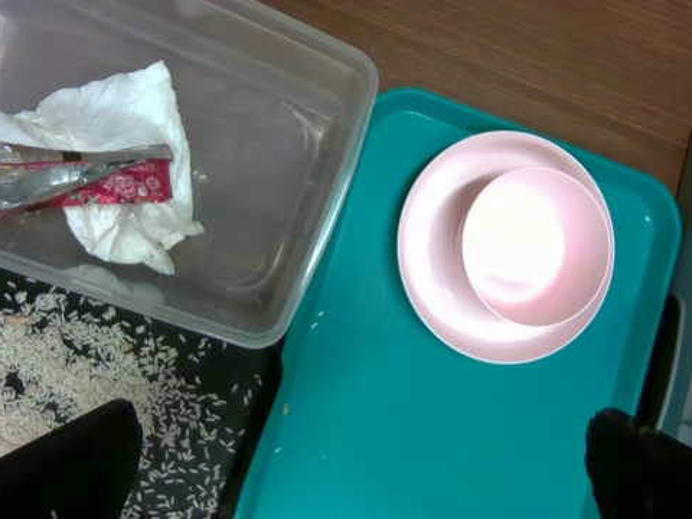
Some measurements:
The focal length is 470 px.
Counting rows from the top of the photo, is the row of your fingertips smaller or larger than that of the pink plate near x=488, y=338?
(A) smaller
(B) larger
B

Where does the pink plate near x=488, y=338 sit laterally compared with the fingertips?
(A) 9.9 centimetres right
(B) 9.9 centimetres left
A

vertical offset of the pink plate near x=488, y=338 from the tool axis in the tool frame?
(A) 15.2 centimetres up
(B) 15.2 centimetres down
B

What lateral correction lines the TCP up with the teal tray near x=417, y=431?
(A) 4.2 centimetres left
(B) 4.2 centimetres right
B

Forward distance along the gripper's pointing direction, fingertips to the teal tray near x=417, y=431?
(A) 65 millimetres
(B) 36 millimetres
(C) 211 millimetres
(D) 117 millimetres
C

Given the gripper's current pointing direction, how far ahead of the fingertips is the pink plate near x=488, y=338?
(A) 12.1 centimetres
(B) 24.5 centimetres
B

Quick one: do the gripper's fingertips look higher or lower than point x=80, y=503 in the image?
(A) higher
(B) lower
A

